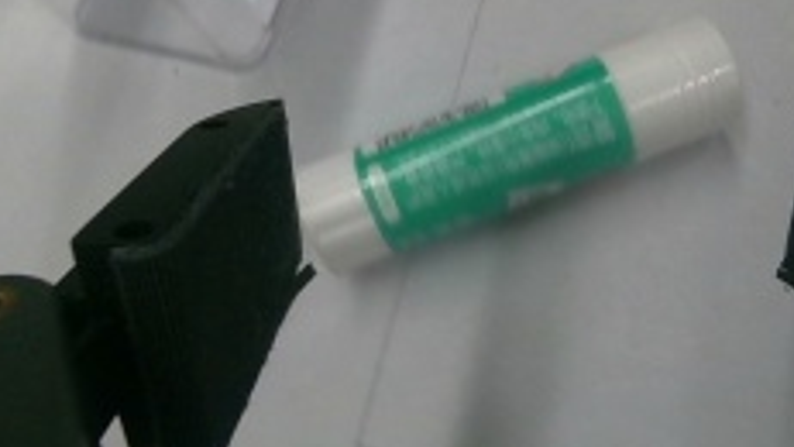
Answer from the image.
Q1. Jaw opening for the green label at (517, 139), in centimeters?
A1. 2.3 centimeters

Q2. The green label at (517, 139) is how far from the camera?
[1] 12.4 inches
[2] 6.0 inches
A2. 2

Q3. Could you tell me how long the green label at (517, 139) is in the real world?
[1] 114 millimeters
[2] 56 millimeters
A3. 2

